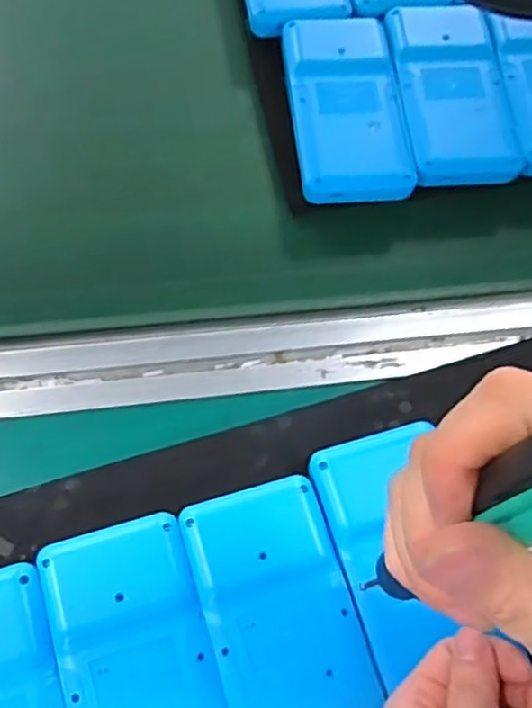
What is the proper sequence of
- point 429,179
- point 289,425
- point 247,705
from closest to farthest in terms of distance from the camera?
point 247,705
point 289,425
point 429,179

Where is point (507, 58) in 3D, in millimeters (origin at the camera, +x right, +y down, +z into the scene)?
(162, -199, 472)

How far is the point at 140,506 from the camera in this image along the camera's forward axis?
0.340 m

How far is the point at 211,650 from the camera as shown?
30.0cm

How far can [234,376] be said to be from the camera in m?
0.387

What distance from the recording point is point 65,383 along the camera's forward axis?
0.381 m

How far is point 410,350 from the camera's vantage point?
406 mm

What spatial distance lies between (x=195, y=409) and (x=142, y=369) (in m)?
0.042

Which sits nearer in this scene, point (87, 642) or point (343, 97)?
point (87, 642)

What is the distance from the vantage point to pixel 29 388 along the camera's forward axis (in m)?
0.376

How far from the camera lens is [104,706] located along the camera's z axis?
0.939 feet

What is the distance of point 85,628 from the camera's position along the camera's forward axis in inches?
11.62

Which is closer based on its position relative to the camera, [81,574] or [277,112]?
[81,574]

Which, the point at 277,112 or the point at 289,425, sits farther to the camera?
the point at 277,112

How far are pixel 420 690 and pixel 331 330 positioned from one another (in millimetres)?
203

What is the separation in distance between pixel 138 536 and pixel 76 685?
0.071 meters

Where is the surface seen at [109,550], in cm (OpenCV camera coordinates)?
(-7.5, 9.4, 30.9)

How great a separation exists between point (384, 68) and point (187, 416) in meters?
0.266

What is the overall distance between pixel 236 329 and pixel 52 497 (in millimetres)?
145

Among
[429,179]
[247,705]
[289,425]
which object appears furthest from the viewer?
[429,179]

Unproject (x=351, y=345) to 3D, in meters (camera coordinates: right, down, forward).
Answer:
(0.051, -0.005, 0.405)

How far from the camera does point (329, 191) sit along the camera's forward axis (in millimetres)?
423

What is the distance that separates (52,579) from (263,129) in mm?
315
